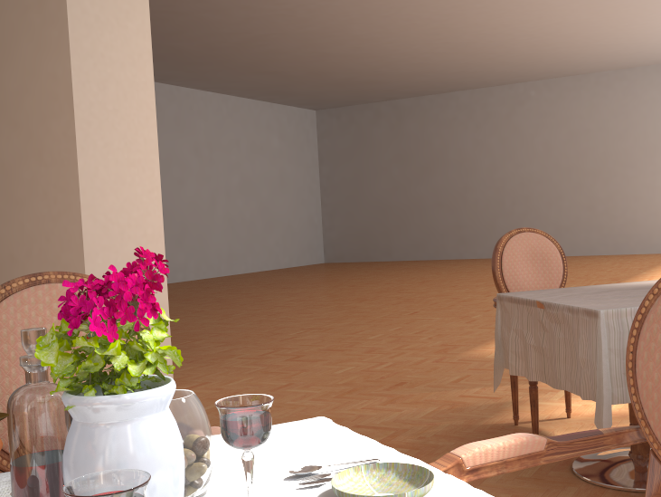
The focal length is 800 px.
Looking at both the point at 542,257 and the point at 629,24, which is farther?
the point at 629,24

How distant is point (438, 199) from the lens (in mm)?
19397

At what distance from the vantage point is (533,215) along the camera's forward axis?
18.2 meters

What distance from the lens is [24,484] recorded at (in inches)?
32.7

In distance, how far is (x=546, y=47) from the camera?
14.4 metres

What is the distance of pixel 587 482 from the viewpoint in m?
2.89

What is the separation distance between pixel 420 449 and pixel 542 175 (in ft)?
50.5

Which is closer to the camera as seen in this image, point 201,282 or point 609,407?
point 609,407

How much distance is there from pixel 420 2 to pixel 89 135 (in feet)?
24.1

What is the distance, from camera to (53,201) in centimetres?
482

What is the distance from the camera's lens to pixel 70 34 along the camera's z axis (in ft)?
15.4

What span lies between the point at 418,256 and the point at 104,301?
1917cm

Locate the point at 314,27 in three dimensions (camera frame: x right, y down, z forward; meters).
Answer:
(-0.24, -3.36, 12.27)

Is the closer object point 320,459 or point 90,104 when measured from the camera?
point 320,459

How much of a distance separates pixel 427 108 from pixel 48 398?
19.1 metres

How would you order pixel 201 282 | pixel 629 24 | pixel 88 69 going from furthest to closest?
pixel 201 282, pixel 629 24, pixel 88 69

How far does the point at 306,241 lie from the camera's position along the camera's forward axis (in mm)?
20553

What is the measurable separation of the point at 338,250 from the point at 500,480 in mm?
18006

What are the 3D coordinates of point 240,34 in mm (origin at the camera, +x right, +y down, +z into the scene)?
(-1391, -3301, 12537)

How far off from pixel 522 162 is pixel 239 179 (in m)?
6.48

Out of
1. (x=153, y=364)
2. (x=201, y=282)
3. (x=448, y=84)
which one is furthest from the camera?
(x=448, y=84)

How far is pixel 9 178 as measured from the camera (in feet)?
16.4

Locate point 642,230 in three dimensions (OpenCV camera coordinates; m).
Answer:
(6.72, -0.39, 16.90)
